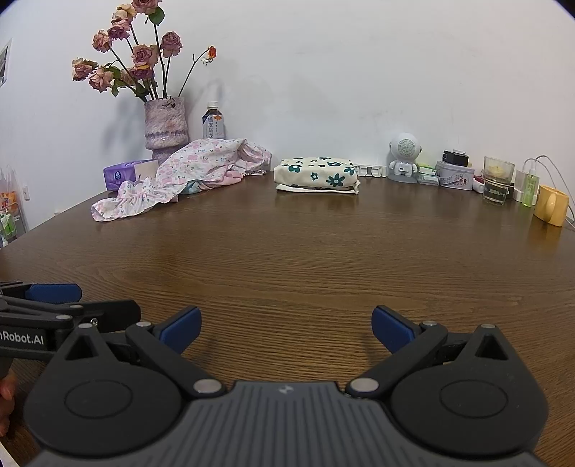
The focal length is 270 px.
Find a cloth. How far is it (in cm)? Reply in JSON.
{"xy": [314, 174], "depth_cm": 51.3}
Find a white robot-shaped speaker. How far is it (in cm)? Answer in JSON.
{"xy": [404, 146], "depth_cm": 61.4}
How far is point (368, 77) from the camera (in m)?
0.61
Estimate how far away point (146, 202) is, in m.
0.45
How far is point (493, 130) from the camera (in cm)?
57.7
